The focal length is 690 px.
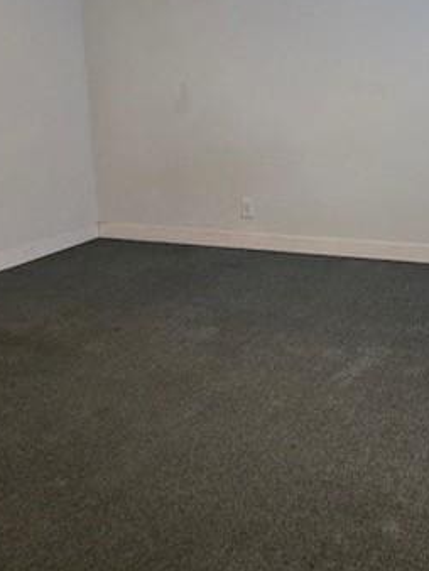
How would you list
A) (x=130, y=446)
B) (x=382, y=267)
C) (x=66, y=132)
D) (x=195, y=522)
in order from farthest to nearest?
(x=66, y=132)
(x=382, y=267)
(x=130, y=446)
(x=195, y=522)

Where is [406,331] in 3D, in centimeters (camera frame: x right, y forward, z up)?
(95, 341, -23)

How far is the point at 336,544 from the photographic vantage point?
6.45 feet

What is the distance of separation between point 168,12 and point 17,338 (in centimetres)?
275

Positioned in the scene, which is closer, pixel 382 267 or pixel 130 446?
pixel 130 446

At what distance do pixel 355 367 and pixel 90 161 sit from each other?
10.8 feet

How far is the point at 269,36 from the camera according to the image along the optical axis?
463 cm

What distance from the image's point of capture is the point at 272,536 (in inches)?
79.4

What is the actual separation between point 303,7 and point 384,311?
85.7 inches

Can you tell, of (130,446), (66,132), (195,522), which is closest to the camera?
(195,522)

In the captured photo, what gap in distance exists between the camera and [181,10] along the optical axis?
16.1 feet

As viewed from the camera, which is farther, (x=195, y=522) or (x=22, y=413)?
(x=22, y=413)

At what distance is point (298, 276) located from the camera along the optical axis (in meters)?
4.39

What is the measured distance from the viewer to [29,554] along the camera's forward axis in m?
2.00

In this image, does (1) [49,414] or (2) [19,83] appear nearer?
(1) [49,414]

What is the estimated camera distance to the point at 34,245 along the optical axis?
16.8 feet

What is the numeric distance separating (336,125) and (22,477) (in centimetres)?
315

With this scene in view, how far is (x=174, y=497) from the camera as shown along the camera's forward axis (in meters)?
2.22

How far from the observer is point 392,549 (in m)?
1.93

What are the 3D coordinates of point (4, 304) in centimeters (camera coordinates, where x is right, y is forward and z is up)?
(-123, 412, -11)

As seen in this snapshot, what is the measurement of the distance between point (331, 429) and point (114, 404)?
2.88ft

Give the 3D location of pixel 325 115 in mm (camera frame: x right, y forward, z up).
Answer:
(758, 4595, 1162)

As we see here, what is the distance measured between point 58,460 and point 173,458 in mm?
396
